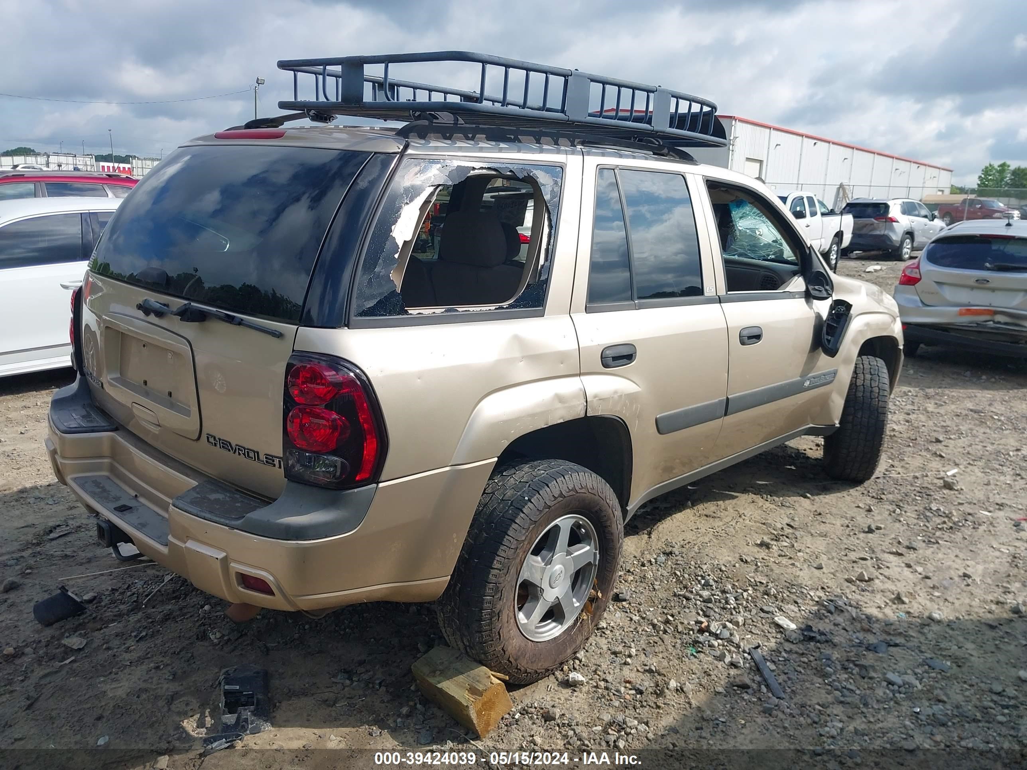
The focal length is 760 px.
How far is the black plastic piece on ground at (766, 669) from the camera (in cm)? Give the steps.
Opposite edges: (751, 647), (781, 699)
Physical size ≈ 24.0 cm
Size in the image = √((781 - 751)² + (699 - 647)²) = 60 px
Depth = focal length × physical size / size in the image = 760 × 24.0 / 60 = 304.0 cm
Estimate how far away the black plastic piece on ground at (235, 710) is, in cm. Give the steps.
Opposite edges: (232, 667), (232, 744)
Physical size ≈ 27.3 cm
Size in the image = 744 - 667 = 77 px
Depth = focal length × physical size / size in the image = 760 × 27.3 / 77 = 269.5 cm
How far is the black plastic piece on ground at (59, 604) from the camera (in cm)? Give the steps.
Opposite edges: (37, 621), (75, 597)
Physical size ≈ 19.1 cm
Size in the image = √((75 - 37)² + (621 - 597)²) = 45 px
Depth = focal length × physical size / size in the image = 760 × 19.1 / 45 = 322.6 cm
